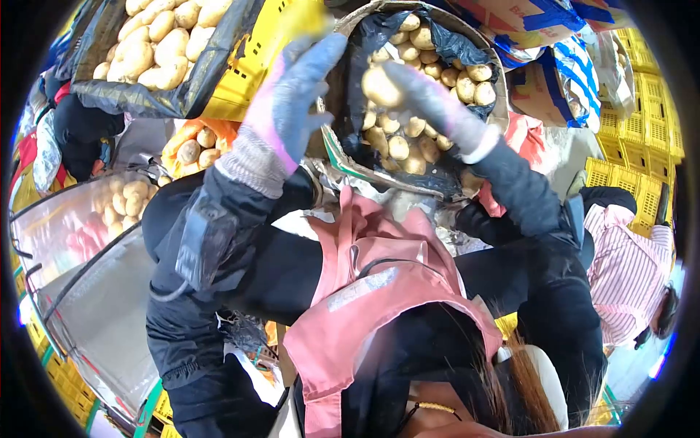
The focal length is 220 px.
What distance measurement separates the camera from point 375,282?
285 millimetres

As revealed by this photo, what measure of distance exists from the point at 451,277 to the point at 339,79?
555 millimetres

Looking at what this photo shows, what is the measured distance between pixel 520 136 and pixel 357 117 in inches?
17.05

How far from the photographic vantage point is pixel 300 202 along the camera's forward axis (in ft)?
1.82

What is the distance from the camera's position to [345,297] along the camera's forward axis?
0.28m

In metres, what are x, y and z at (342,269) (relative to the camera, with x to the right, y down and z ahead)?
(-0.016, 0.100, 0.403)

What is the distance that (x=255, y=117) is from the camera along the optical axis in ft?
0.49

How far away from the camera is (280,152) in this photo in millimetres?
162

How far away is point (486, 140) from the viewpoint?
243mm

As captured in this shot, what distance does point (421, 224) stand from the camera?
0.61m

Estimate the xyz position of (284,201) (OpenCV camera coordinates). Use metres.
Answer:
(-0.142, -0.030, 0.469)

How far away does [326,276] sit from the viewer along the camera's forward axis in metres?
0.38

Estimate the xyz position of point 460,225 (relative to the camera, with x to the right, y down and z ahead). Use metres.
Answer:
(0.355, 0.032, 0.664)

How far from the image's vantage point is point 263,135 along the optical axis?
14.8cm

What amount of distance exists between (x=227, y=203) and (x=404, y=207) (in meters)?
0.65
